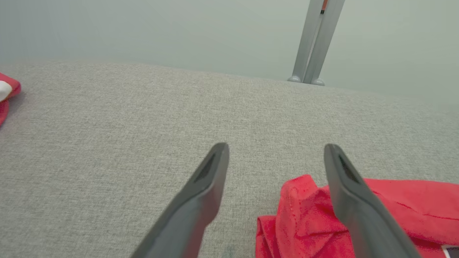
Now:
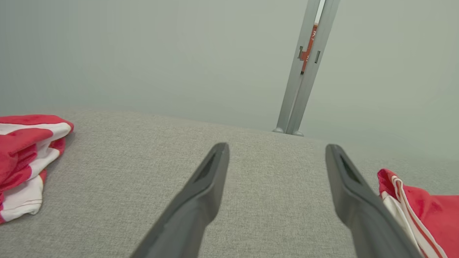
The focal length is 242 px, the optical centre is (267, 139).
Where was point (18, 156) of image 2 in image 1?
out of view
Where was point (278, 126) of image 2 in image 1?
[294, 73]
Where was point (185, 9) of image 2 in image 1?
out of view
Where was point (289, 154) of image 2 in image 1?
[315, 112]
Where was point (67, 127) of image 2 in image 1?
[4, 87]
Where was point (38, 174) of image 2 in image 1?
out of view
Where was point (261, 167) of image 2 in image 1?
[278, 133]
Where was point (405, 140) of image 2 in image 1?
[444, 87]
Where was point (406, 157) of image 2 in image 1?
out of view
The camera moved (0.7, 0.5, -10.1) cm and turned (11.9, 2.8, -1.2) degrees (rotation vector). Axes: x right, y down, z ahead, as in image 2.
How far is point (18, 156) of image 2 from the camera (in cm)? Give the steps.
Same point in image 1: out of view, so can't triangulate
Depth ≈ 23.6 cm
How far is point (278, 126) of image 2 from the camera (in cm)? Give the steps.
Same point in image 1: (294, 73)
Lens distortion: small
Without the rotation = (294, 73) rotated by (-11.9, -2.8, 1.2) degrees = (282, 125)
Disparity in x = 282 − 278 = 4 px, too small to triangulate
Depth ≈ 79.1 cm
